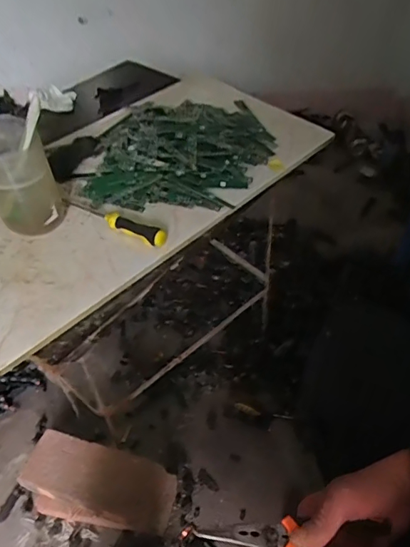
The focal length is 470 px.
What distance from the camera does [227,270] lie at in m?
1.038

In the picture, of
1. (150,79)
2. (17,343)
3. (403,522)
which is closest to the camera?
(403,522)

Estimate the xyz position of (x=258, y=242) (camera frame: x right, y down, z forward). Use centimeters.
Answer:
(12.7, -6.4, 110.5)

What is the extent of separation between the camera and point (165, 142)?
67.6 cm

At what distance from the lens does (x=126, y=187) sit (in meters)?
0.649

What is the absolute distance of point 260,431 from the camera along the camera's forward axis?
84.0 cm

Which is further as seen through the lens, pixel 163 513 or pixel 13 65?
pixel 13 65

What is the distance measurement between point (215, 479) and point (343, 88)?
102.7 centimetres

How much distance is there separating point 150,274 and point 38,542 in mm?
505

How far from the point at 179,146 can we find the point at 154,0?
87.8cm

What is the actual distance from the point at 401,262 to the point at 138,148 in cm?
65.5

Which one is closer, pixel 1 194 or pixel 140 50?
pixel 1 194

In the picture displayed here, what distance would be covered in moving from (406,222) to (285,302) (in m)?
0.400

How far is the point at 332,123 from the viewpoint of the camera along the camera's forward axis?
1.347 metres

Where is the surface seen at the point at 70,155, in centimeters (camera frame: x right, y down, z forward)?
(-17.8, -15.1, 70.1)

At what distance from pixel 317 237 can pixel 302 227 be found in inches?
1.80

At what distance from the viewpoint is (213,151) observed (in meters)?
0.672

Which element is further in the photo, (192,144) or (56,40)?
(56,40)

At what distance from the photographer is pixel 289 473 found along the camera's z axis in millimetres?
792

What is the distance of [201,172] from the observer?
66.3 cm

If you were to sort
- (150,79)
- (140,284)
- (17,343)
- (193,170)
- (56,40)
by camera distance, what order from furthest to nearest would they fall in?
1. (56,40)
2. (150,79)
3. (193,170)
4. (140,284)
5. (17,343)

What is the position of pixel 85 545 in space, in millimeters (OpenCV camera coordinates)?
(-198, 445, 714)

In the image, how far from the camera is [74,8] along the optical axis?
1.386m
